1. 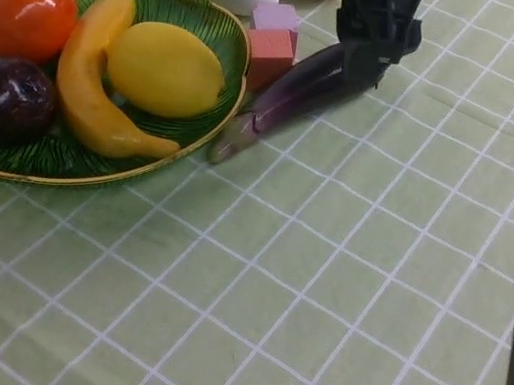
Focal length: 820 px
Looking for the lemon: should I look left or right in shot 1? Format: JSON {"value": "left"}
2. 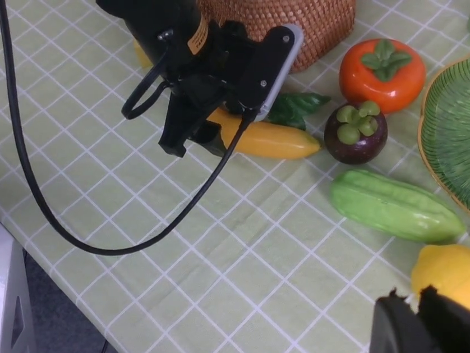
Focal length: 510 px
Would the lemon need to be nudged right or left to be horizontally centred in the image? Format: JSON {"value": "left"}
